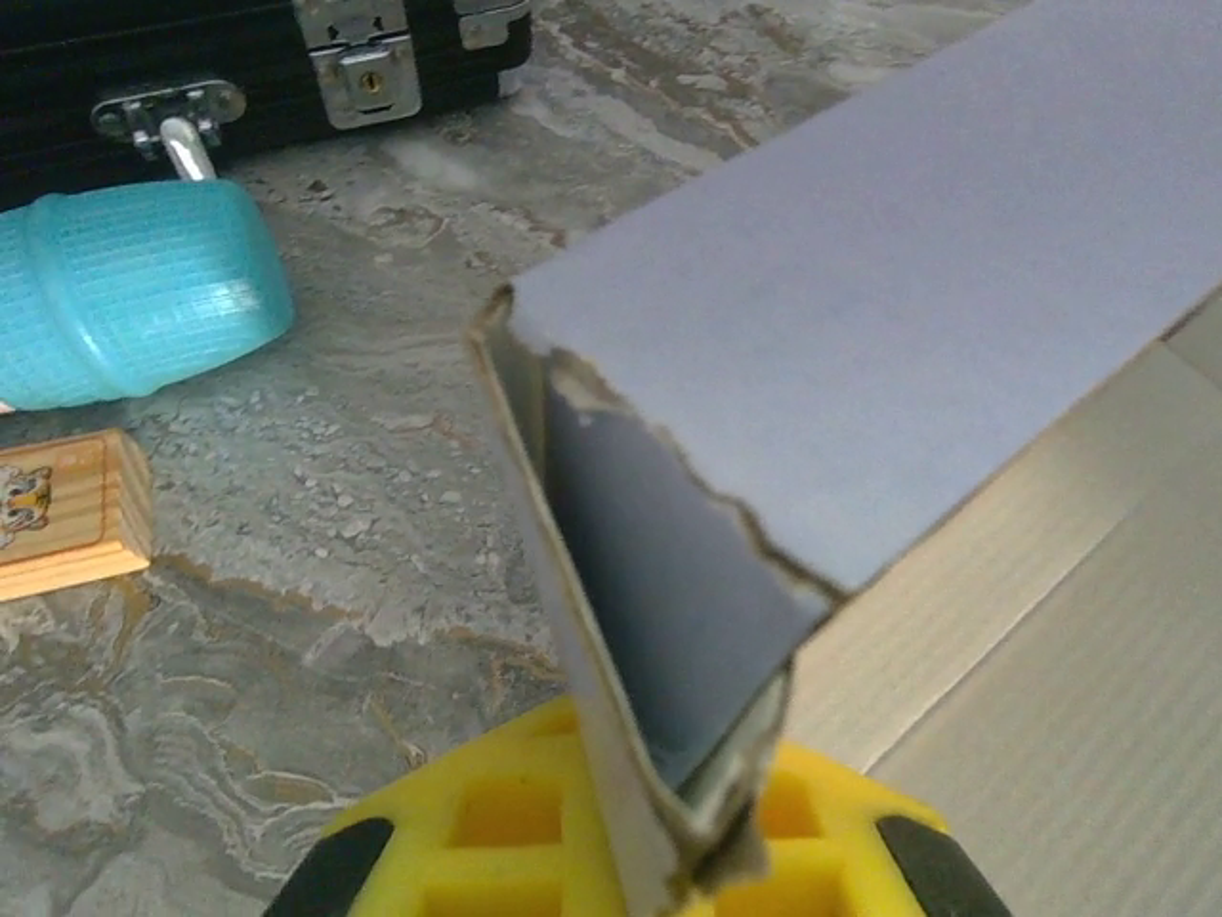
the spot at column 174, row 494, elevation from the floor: 0 millimetres
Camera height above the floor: 164 millimetres
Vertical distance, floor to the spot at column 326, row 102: 22 millimetres
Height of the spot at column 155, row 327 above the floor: 31 millimetres
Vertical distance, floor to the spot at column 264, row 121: 18 millimetres
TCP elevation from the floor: 66 millimetres
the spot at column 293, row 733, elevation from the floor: 0 millimetres
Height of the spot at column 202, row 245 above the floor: 39 millimetres
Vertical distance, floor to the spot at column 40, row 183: 17 millimetres
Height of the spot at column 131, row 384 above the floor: 18 millimetres
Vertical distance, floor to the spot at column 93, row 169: 19 millimetres
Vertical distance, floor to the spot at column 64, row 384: 22 millimetres
